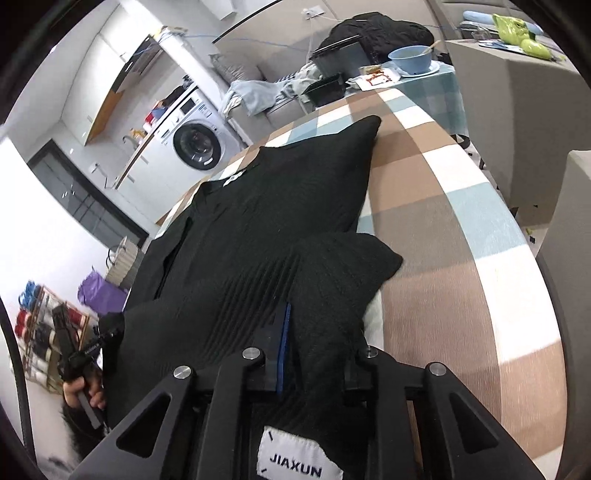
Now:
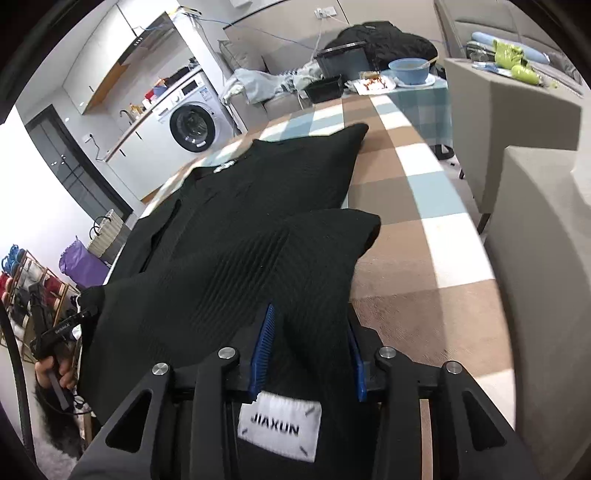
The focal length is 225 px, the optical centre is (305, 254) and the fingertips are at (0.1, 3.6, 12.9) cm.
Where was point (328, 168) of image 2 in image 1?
[341, 173]
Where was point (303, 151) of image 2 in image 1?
[312, 156]
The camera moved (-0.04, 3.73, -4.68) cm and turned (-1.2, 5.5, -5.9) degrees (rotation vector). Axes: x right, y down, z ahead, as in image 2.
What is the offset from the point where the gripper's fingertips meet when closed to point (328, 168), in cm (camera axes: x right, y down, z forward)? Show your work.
Match in image 1: (341, 173)
Lens distortion: too large to triangulate
Depth ≈ 23.2 cm
Right of the camera ≈ 2.6 cm
Down from the camera ≈ -9.4 cm
Offset = (right, down, depth) − fingertips = (2.6, -9.4, 23.2) − (0.1, 3.6, 12.9) = (2.5, -13.0, 10.3) cm
Would the fingertips close on that exact spot? no
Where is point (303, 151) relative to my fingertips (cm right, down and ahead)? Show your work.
Match in image 1: (312, 156)
Lens distortion: too large to triangulate
Depth ≈ 28.5 cm
Right of the camera ≈ -0.3 cm
Down from the camera ≈ -14.0 cm
Offset = (right, down, depth) − fingertips = (-0.3, -14.0, 28.5) − (0.1, 3.6, 12.9) = (-0.4, -17.6, 15.6) cm
Would the fingertips close on that exact spot? no
